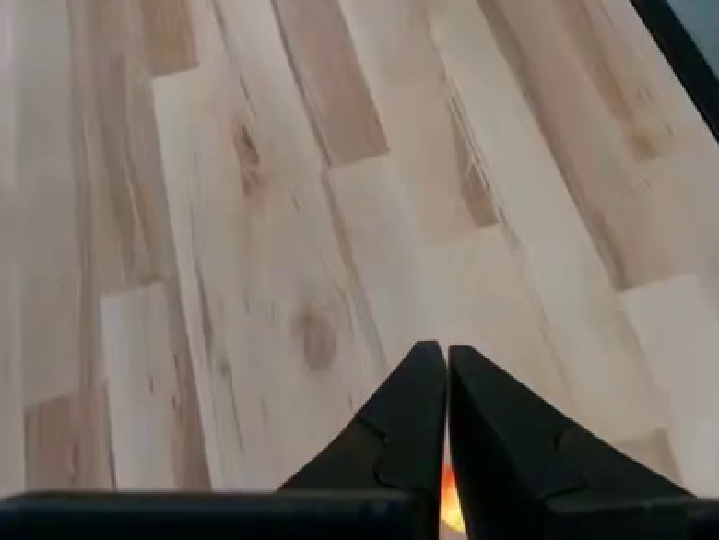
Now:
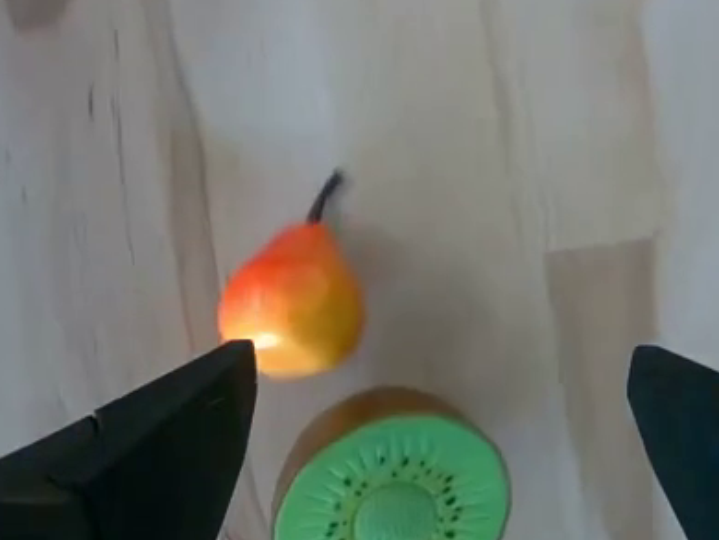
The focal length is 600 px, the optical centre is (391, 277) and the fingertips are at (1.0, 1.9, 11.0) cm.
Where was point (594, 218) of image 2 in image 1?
[627, 422]
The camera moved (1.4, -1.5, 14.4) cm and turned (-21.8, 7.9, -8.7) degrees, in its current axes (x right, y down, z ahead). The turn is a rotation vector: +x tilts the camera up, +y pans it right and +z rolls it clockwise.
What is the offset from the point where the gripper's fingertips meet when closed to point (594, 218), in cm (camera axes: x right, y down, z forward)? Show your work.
Same point in image 1: (627, 422)
Lens distortion: small
Without the rotation = (627, 422) rotated by (21.8, -7.9, 8.7) degrees = (525, 216)
Parallax in x = 525 − 594 = -69 px
Pixels from centre = 525 − 391 = 134 px
Depth = (focal length × move right − pixels from centre × move ahead) ÷ parallax = (600 × 1.4 − 134 × 14.4) ÷ (-69) = (840 − 1929.6) ÷ (-69) = -1089.6 ÷ (-69) = 15.8 cm
Right of the camera = (x − centre x) × depth ÷ focal length = (594 − 391) × 15.8 ÷ 600 = 5.3 cm
Down from the camera = (y − centre y) × depth ÷ focal length = (218 − 277) × 15.8 ÷ 600 = -1.6 cm
Offset = (right, down, depth) − fingertips = (5.3, -1.6, 15.8) − (1.0, 1.9, 11.0) = (4.3, -3.5, 4.8) cm
If I closed now, would that point be between the fingertips? no
